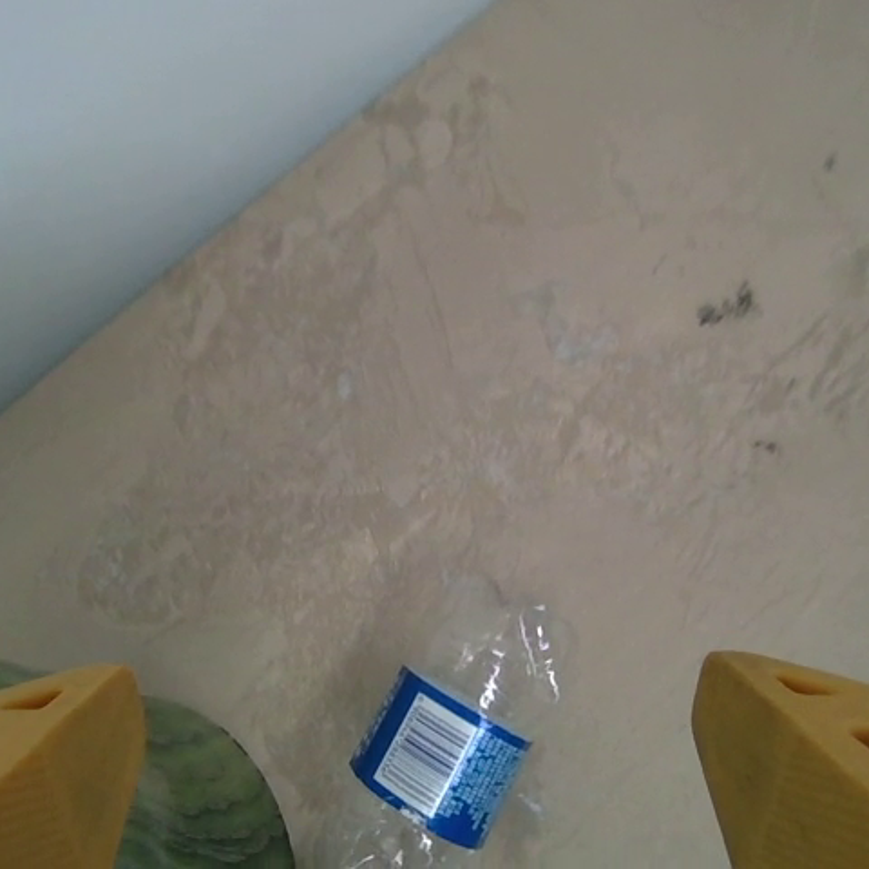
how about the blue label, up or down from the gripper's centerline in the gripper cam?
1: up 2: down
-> 2
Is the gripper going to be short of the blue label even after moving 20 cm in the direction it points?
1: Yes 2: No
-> 2
